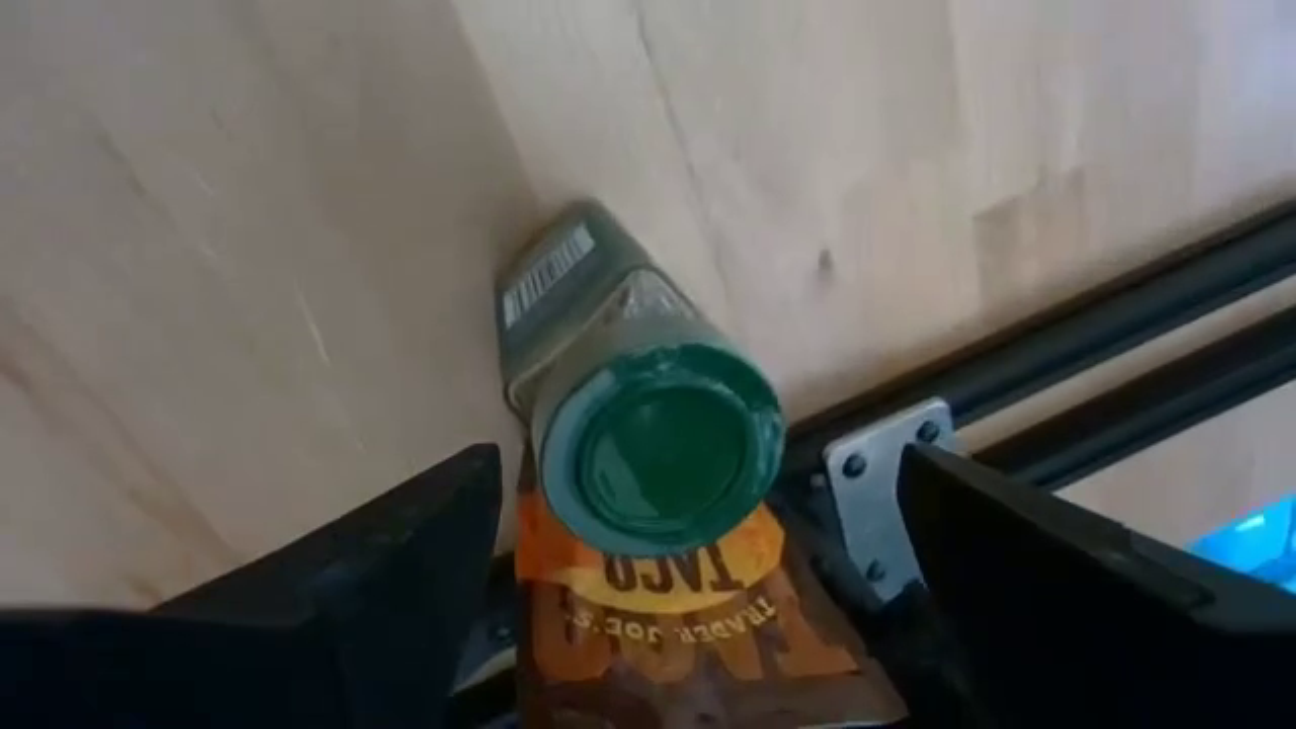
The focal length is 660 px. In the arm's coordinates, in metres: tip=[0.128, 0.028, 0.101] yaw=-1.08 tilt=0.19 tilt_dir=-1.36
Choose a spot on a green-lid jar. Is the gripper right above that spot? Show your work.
Green-lid jar: pixel (649, 414)
Going straight down, the gripper lands at: (695, 443)
Error right in the image ≈ -0.009 m
Error up in the image ≈ 0.007 m
Image right, in the arm's axes = (cos(yaw), sin(yaw)) = (cos(-1.08), sin(-1.08)) = (0.471, -0.882)
Image up, in the arm's axes = (-sin(yaw), cos(yaw)) = (0.882, 0.471)
Move = error right × image right + error up × image up = -0.009 × (0.471, -0.882) + 0.007 × (0.882, 0.471) = (0.002, 0.011) m
Goal = tip + move = (0.128, 0.028) + (0.002, 0.011) = (0.130, 0.039) m
Length of the move = √(0.002² + 0.011²) = 0.011 m
Lined up (within 0.02 m)? 0.011 < 0.02, so yes
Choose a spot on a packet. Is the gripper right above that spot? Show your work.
Packet: pixel (679, 606)
Going straight down, the gripper lands at: (695, 443)
Error right in the image ≈ 0.001 m
Error up in the image ≈ -0.053 m
Image right, in the arm's axes = (cos(yaw), sin(yaw)) = (cos(-1.08), sin(-1.08)) = (0.471, -0.882)
Image up, in the arm's axes = (-sin(yaw), cos(yaw)) = (0.882, 0.471)
Move = error right × image right + error up × image up = 0.001 × (0.471, -0.882) + (-0.053) × (0.882, 0.471) = (-0.046, -0.026) m
Goal = tip + move = (0.128, 0.028) + (-0.046, -0.026) = (0.082, 0.002) m
Length of the move = √((-0.046)² + (-0.026)²) = 0.053 m
Lined up (within 0.02 m)? 0.053 ≥ 0.02, so no
